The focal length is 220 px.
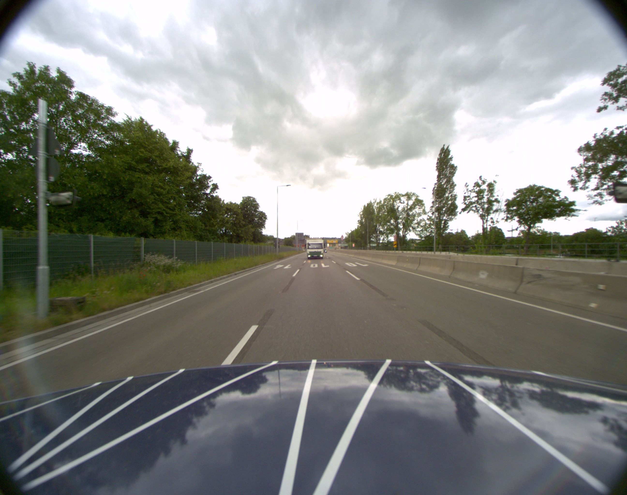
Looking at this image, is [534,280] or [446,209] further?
[446,209]

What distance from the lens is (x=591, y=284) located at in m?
4.85

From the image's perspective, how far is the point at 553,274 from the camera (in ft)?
21.5

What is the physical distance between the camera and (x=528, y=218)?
27167 mm

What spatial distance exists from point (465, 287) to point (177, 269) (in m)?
13.7

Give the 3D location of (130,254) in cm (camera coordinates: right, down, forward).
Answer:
(-875, 24, 1046)

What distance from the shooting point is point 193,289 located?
916 cm

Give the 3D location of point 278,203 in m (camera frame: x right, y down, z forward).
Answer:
(-5.58, -7.22, 34.24)

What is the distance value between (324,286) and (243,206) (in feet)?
148

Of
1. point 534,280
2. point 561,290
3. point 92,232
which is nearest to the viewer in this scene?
point 561,290

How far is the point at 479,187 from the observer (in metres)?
33.4

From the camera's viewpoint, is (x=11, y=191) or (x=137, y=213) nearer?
(x=11, y=191)

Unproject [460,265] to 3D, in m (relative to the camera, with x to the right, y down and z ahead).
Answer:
(6.32, 0.65, 9.54)

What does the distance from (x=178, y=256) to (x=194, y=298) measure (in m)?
7.62

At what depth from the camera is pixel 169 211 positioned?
19.5 meters

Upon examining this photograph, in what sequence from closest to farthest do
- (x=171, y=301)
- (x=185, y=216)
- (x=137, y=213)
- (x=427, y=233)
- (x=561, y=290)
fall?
(x=561, y=290)
(x=171, y=301)
(x=137, y=213)
(x=185, y=216)
(x=427, y=233)

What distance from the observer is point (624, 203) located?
15.1ft

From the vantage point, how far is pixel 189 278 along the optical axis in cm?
1094

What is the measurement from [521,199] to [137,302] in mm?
36668

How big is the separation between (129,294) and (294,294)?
5.41m

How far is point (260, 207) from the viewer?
177 feet

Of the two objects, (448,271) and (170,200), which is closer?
(448,271)

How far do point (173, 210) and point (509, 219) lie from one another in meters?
40.0
